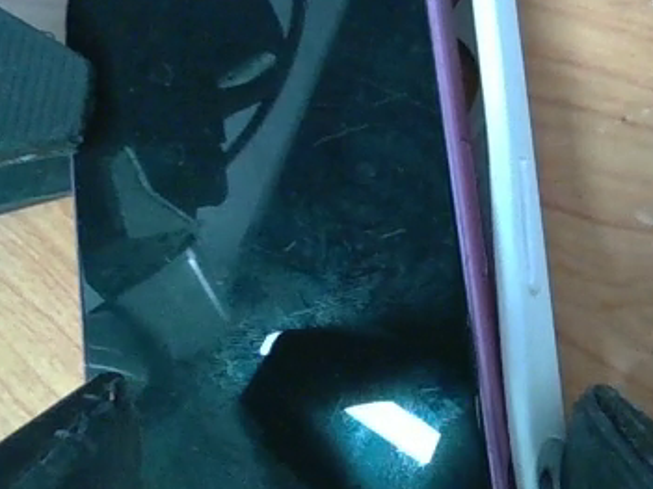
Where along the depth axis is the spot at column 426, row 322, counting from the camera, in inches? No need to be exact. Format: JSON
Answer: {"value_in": 4}
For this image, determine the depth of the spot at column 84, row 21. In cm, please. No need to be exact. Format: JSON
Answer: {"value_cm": 13}
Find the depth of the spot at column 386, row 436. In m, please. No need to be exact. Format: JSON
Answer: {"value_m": 0.10}
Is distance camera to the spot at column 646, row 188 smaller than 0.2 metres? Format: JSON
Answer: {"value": true}
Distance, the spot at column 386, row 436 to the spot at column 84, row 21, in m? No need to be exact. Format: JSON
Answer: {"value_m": 0.09}
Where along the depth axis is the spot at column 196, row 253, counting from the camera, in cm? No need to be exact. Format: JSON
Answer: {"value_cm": 12}
